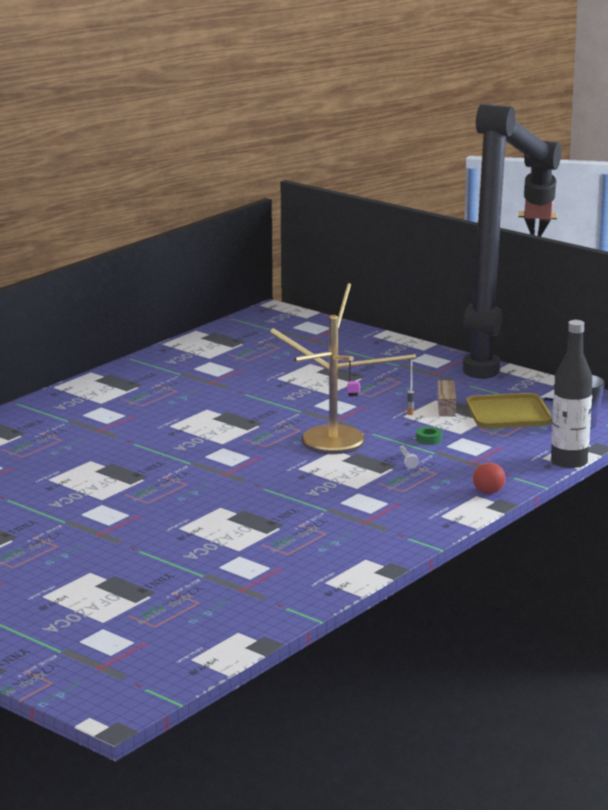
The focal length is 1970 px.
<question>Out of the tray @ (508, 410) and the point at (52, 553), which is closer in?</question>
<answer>the point at (52, 553)</answer>
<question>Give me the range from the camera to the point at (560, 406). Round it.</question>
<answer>4.0 m</answer>
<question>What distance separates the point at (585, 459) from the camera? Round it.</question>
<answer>4.0 m</answer>
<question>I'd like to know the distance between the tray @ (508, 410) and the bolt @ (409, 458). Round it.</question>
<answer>0.4 m</answer>
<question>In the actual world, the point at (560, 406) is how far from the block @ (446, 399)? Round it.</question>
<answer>0.3 m</answer>
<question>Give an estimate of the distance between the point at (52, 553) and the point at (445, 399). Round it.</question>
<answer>1.0 m</answer>
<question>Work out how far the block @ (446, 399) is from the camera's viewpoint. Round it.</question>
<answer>4.2 m</answer>
